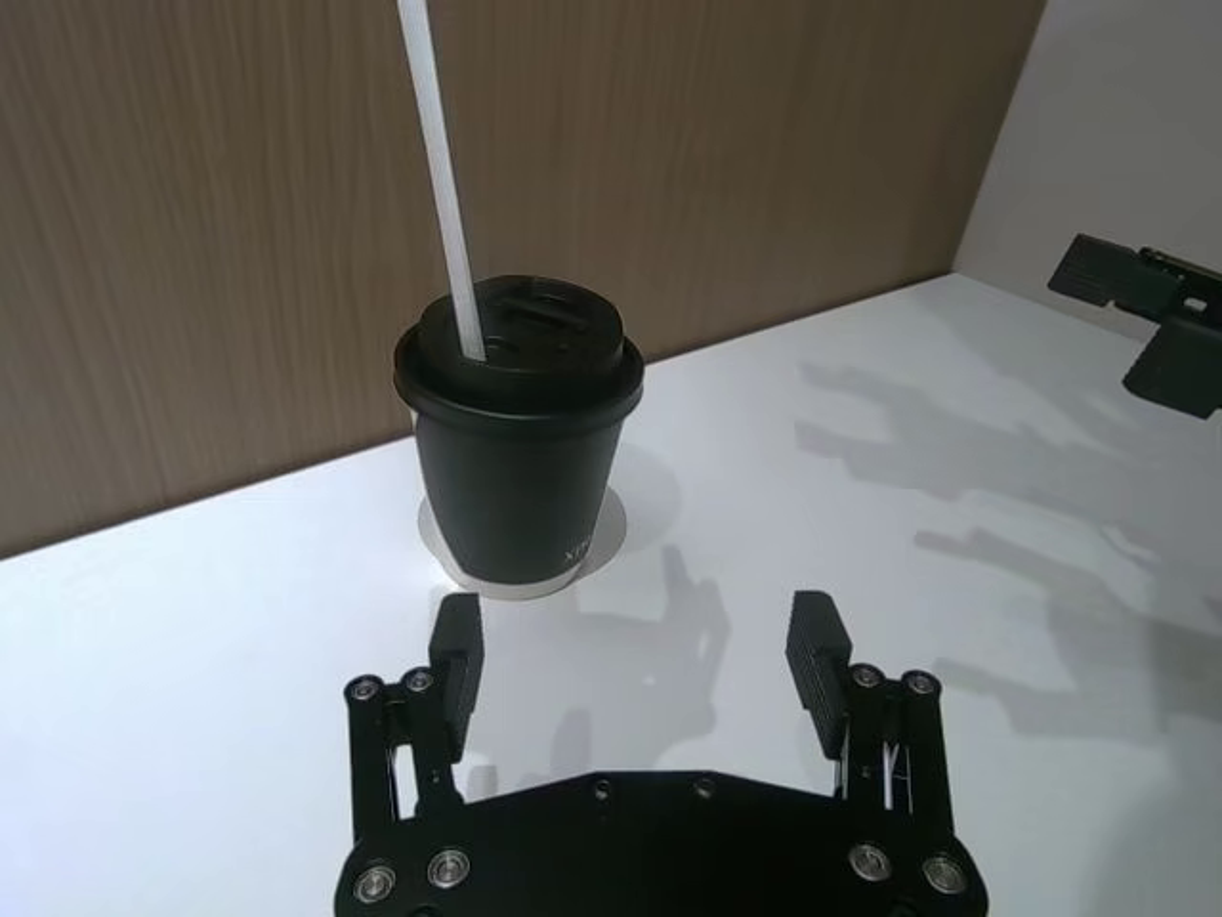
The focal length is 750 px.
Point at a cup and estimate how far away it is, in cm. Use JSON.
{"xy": [516, 428], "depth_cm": 24.1}
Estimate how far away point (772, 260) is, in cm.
52.5
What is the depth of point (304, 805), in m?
0.225
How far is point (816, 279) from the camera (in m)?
0.574
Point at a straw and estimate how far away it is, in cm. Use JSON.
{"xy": [430, 104], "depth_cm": 20.6}
